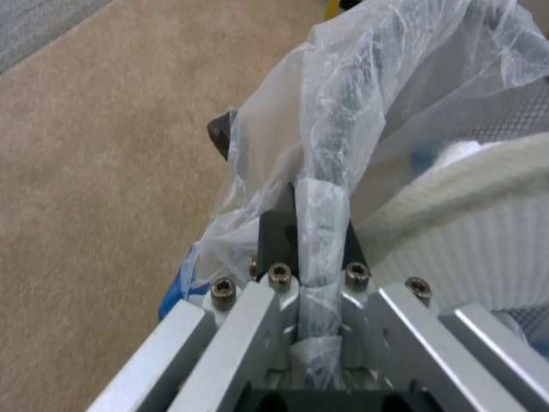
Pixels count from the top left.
(1) Check whether the distance from the camera to the spot at pixel <76, 253> exceeds 20 cm. Answer yes or no.
Solution: yes
(2) From where the camera stands, is the spot at pixel <117, 113> or the spot at pixel <80, 36> closer? Use a full sentence.
Solution: Looking at the spot at pixel <117, 113> and the spot at pixel <80, 36>, what sits nearer the lens is the spot at pixel <117, 113>.
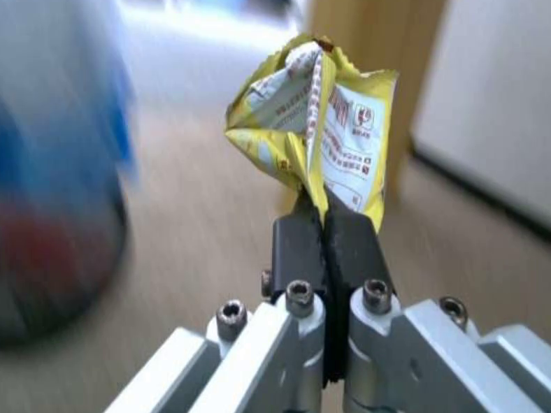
(3) Check whether the distance from the camera to the spot at pixel <376, 98> exceeds 30 cm. Answer yes or no.
Solution: no
(4) From where the camera stands, is the spot at pixel <363, 15> or the spot at pixel <394, 147> closer? Use a full sentence.
Solution: Looking at the spot at pixel <363, 15> and the spot at pixel <394, 147>, what sits nearer the lens is the spot at pixel <363, 15>.
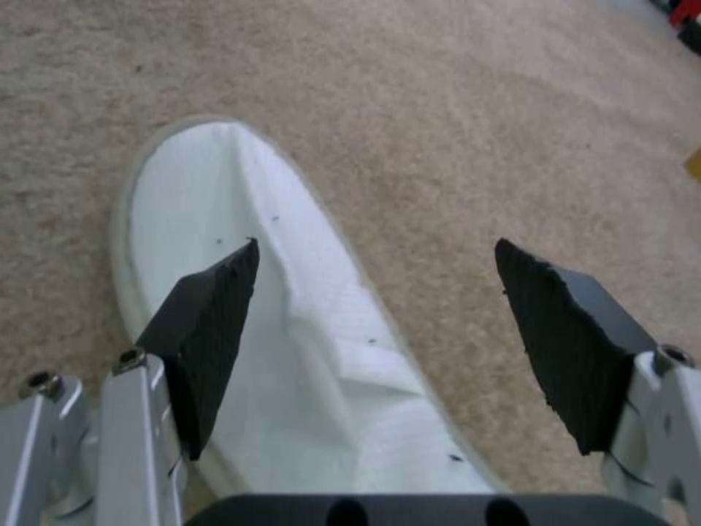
(5) Check whether the distance from the camera to the spot at pixel <201, 105> exceeds 50 cm. Answer yes or no.
Solution: no
(6) From where the camera stands, is the spot at pixel <399, 141> or the spot at pixel <410, 78> closer? Use a full sentence.
Solution: Looking at the spot at pixel <399, 141> and the spot at pixel <410, 78>, what sits nearer the lens is the spot at pixel <399, 141>.
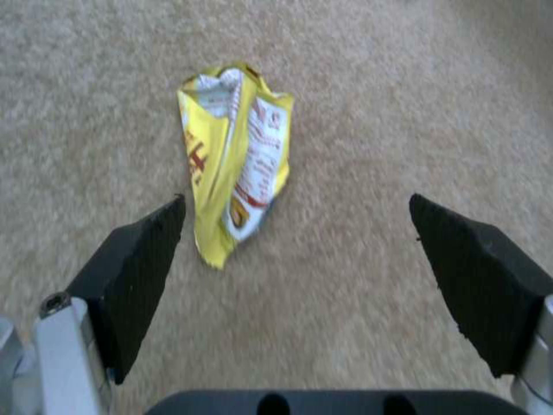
(7) Check whether the distance from the camera to the spot at pixel <355, 282> exceeds 11 cm. Answer yes or no.
Solution: yes
(8) From where the camera stands, is the spot at pixel <345, 297> or the spot at pixel <63, 210> closer? Use a full sentence.
Solution: Looking at the spot at pixel <345, 297> and the spot at pixel <63, 210>, what sits nearer the lens is the spot at pixel <63, 210>.
